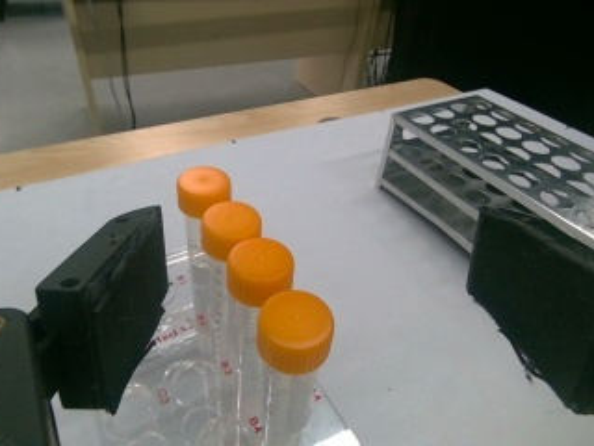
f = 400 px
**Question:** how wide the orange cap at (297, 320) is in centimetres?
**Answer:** 1.9 cm.

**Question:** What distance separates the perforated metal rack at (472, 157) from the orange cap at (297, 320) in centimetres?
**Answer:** 22.7 cm.

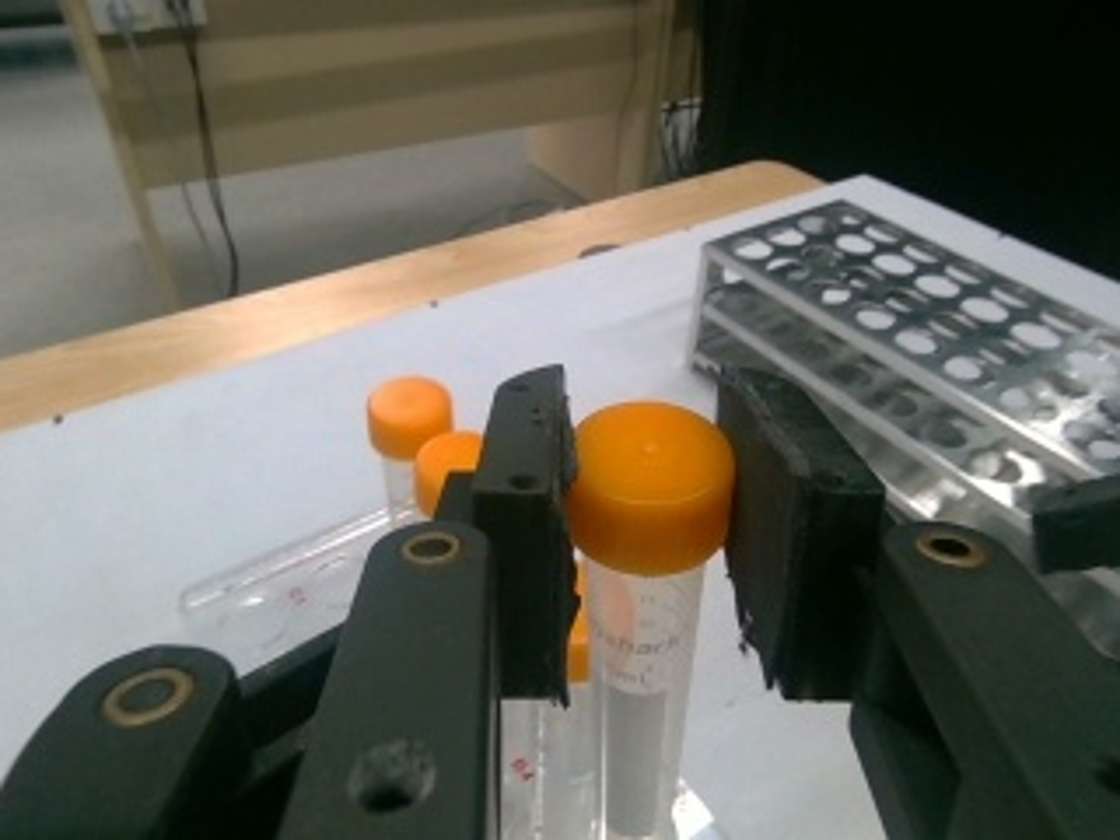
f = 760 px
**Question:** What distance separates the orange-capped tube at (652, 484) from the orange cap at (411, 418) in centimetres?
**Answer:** 10.0 cm.

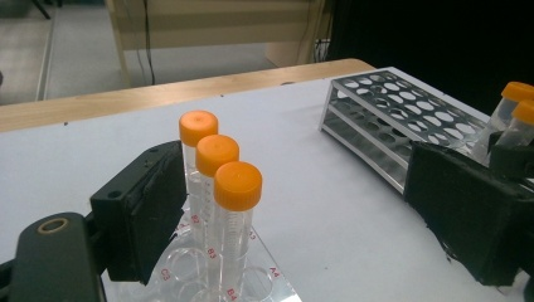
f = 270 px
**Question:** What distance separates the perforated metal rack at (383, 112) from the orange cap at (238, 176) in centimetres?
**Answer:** 21.2 cm.

